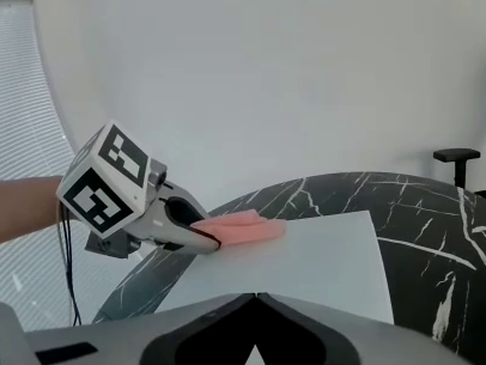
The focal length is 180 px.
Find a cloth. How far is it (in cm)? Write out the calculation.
Pixel: (244, 227)
Edges: (237, 212), (242, 243)
Apparent size = sqrt((242 - 237)^2 + (243 - 212)^2) = 31 px
Actual size ≈ 4.3 cm
Depth = focal length * actual size / apparent size = 180 * 4.3 / 31 = 25.0 cm
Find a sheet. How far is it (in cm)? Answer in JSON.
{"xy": [298, 260], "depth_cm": 18.7}
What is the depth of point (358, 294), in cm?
12.7
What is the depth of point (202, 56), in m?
0.601
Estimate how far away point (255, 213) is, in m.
0.243
